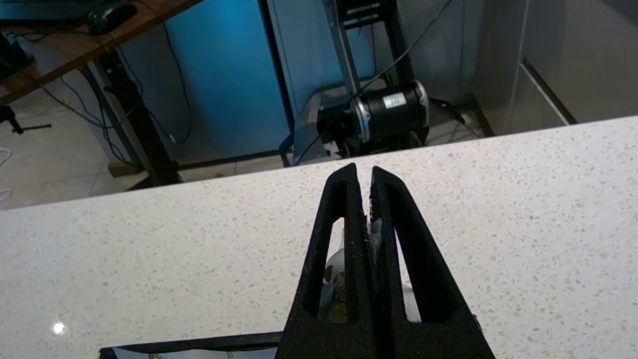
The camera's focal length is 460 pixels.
the depth at the point at <169, 32>, in mm?
Answer:
1426 mm.
Determine whether the point at <308, 73> is positioned farther from the camera than the point at <334, 10>.
Answer:
Yes.
Along the viewing direction, how far away is the point at <181, 224>, in mm?
Answer:
390 mm.
Is the point at <526, 92> or the point at <110, 334> the nearer one?
Answer:
The point at <110, 334>.
Please determine how far apart the point at <334, 10> and the point at <84, 234> are. (in mm)
Answer:
916 mm.
How far is the point at <308, 73> away from the point at <526, 92>, in mm?
Answer:
696 mm.
The point at <110, 334> from the point at <169, 32>, distance, in mm?
Answer:
1279 mm.
Guess how far the point at <84, 234> is from the lens. (in mm)
Answer:
400 mm.
